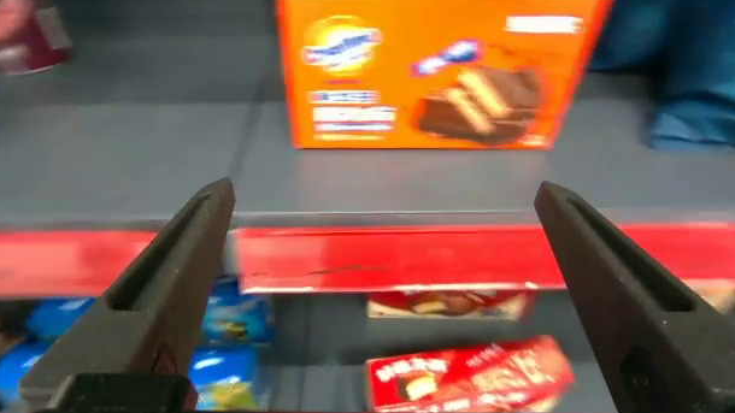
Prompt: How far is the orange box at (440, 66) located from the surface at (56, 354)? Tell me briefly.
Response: They're about 0.225 metres apart.

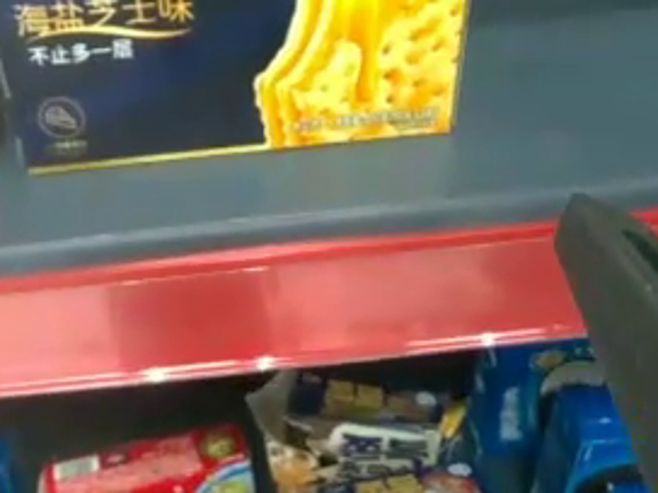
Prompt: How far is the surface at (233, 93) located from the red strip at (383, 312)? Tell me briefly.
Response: They're about 0.091 metres apart.

